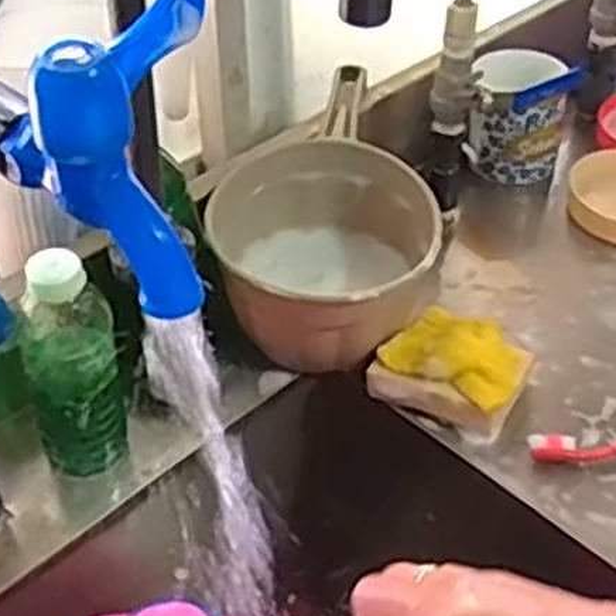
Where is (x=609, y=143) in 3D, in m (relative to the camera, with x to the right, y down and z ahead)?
(0.297, -0.162, 0.942)

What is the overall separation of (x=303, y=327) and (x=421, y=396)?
0.325ft

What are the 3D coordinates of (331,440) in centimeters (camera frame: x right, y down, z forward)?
(2.2, 11.8, 87.6)

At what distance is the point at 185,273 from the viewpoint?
315mm

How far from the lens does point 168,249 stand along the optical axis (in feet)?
1.022

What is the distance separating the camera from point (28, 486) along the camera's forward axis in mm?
667

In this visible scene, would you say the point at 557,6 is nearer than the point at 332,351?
No

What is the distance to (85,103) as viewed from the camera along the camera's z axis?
28.8cm

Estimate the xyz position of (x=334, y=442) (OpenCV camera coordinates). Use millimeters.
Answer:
(24, 120, 876)

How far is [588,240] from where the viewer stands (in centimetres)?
86.3

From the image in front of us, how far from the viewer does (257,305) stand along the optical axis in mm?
685

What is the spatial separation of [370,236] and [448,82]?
0.456 feet

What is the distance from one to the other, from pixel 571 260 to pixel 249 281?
328 millimetres

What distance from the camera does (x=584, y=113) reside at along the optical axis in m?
1.014

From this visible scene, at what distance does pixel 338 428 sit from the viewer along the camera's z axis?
2.861 ft

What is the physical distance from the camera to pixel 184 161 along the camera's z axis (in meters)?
0.901

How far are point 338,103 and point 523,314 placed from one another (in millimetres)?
235

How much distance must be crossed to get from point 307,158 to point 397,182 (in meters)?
0.082
